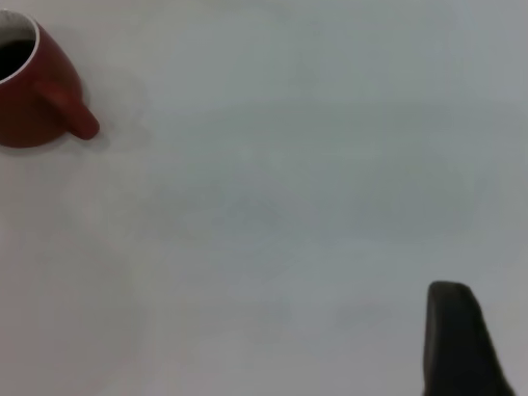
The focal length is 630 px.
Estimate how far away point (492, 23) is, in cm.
60.7
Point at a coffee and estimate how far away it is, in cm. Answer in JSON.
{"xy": [6, 57], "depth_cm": 54.3}
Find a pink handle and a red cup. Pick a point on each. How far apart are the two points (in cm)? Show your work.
Pink handle: pixel (83, 125), depth ~ 51.5 cm
Red cup: pixel (34, 104), depth ~ 49.1 cm
Gap in the image plane ~ 3.2 cm
Depth gap = 51.5 - 49.1 = 2.4 cm
Straight-line distance = sqrt(gap in the image plane**2 + depth gap**2) = sqrt(3.2**2 + 2.4**2) = 4.0 cm
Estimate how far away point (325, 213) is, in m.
0.51
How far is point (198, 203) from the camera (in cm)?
51.5
